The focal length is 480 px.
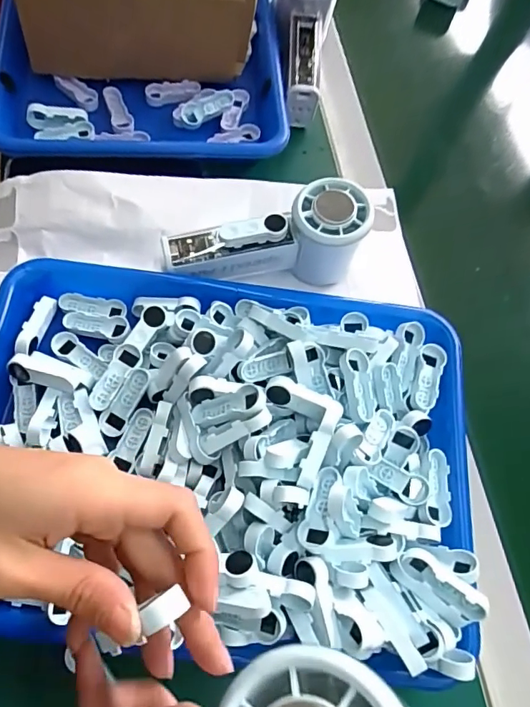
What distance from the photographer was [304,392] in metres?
0.303

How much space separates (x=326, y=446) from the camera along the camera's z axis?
0.939 feet

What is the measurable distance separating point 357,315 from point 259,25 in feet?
1.118

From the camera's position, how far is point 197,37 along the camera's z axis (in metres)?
0.429

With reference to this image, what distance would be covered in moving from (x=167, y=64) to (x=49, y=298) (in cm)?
25.1

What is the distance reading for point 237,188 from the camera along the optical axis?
41.4 cm

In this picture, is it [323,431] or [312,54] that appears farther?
[312,54]

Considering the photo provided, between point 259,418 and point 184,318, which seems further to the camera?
point 184,318

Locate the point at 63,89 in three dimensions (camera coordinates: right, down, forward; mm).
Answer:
(-183, -235, 439)

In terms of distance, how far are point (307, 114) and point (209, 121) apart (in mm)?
90

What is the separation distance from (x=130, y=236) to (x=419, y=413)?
10.07 inches

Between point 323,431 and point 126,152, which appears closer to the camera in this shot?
point 323,431

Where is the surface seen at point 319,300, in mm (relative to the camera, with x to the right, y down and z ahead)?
(39, -37, 364)

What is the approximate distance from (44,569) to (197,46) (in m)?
0.441

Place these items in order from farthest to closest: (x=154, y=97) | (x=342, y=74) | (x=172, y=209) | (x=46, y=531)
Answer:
1. (x=342, y=74)
2. (x=154, y=97)
3. (x=172, y=209)
4. (x=46, y=531)

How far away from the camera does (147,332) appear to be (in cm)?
33.2

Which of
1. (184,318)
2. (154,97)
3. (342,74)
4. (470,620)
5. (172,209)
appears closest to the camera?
(470,620)

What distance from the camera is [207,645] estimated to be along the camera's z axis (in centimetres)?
16.8

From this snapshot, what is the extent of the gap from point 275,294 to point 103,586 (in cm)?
24.7

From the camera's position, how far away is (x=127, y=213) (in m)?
0.385

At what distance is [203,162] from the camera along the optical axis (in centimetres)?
41.5

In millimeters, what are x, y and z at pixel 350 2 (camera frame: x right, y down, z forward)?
(136, -576, 884)

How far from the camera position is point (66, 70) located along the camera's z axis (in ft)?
1.486
